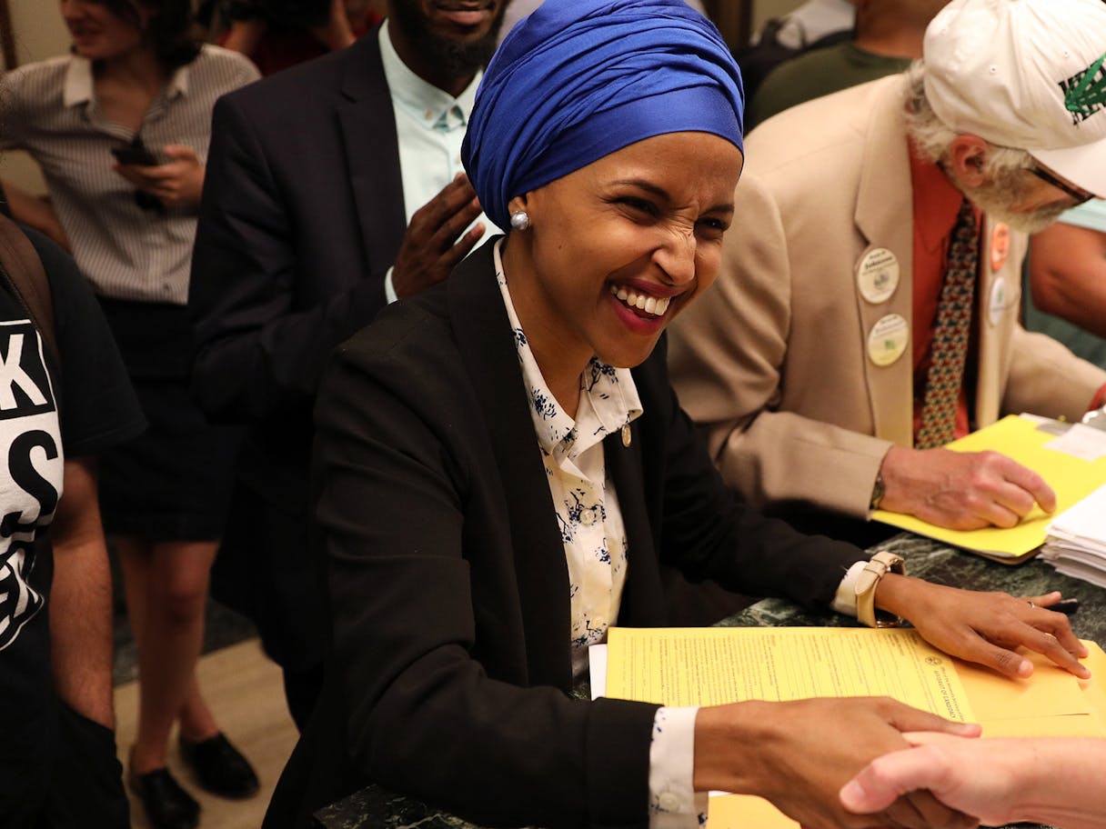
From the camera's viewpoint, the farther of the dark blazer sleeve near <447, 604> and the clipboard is the clipboard.
